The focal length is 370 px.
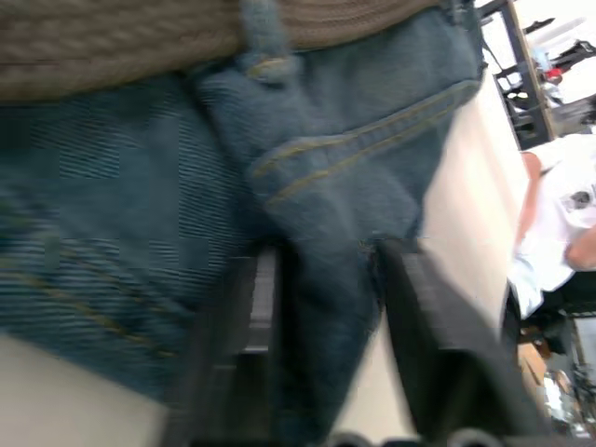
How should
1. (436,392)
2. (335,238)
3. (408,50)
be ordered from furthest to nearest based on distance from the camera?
1. (408,50)
2. (335,238)
3. (436,392)

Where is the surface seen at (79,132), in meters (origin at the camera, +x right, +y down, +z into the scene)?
(-0.042, -0.017, 0.070)

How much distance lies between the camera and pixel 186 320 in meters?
0.074

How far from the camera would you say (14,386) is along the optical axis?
60 mm

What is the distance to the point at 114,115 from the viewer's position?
0.075 m

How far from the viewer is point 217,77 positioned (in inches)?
3.03

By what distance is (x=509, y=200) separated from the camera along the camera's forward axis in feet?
1.081

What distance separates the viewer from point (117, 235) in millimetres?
68

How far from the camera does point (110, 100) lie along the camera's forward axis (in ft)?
0.243

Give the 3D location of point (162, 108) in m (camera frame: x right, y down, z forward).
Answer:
(-0.028, -0.023, 0.075)

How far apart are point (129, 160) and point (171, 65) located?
22 mm

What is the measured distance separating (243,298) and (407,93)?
4.76 inches

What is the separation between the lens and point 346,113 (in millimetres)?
121

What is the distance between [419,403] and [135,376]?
2.12 inches

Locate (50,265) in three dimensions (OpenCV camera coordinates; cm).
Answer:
(-4.4, 0.8, 6.5)

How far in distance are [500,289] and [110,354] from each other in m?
0.250

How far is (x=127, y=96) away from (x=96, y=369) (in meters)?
0.054

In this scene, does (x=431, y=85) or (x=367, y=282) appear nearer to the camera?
(x=367, y=282)

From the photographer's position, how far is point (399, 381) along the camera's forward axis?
0.076 metres

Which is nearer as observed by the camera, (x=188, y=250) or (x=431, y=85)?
(x=188, y=250)

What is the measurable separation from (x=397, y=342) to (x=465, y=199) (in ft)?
0.606

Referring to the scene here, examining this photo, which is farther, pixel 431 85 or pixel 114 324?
pixel 431 85

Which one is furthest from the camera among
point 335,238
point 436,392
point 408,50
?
point 408,50
